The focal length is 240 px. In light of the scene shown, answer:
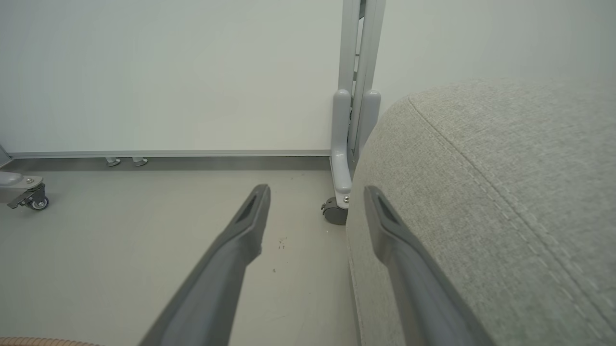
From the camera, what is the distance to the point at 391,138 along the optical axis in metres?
0.228

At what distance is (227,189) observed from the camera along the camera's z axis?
2.002 ft

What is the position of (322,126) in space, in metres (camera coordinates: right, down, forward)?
(0.038, -0.113, 0.586)

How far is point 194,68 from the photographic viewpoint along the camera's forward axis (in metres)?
0.505

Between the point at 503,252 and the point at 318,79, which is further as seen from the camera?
the point at 318,79

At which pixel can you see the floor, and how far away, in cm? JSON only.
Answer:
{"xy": [120, 240], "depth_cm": 48.6}

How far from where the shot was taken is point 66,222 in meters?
0.527

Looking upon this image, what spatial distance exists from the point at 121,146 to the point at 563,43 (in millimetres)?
1062

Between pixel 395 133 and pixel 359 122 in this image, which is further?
pixel 359 122

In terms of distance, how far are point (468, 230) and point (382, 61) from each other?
1.522 feet

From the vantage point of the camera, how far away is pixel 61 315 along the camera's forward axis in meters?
0.365

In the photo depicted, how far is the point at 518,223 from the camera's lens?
106mm

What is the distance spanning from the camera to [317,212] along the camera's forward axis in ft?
1.785

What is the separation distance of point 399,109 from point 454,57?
1.195 feet

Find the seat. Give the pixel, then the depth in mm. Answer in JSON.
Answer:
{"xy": [506, 192], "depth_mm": 118}

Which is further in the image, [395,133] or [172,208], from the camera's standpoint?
[172,208]

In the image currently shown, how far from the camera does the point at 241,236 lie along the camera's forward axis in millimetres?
82

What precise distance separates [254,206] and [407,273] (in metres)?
0.059

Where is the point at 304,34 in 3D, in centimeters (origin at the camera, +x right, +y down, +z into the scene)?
(-0.4, -27.6, 46.9)
